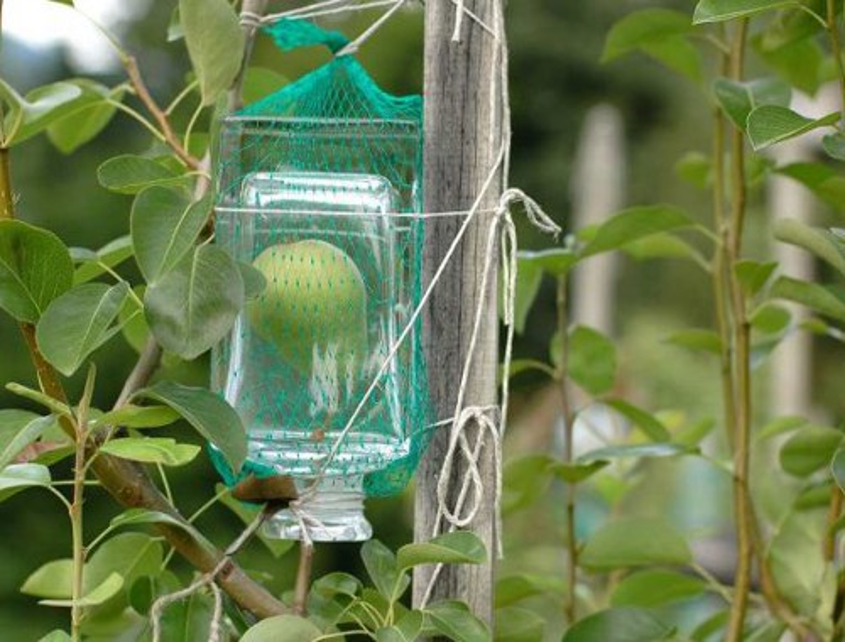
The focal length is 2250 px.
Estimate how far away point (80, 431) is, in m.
1.091
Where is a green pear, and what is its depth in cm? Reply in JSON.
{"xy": [311, 308], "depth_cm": 117.7}
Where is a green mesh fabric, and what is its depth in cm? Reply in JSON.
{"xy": [327, 274], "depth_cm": 116.9}
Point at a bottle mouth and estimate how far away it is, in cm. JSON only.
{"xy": [323, 512], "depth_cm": 119.8}
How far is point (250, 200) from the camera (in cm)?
121.0
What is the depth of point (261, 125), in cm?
124.3
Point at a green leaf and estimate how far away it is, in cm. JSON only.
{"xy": [205, 418], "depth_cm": 108.7}
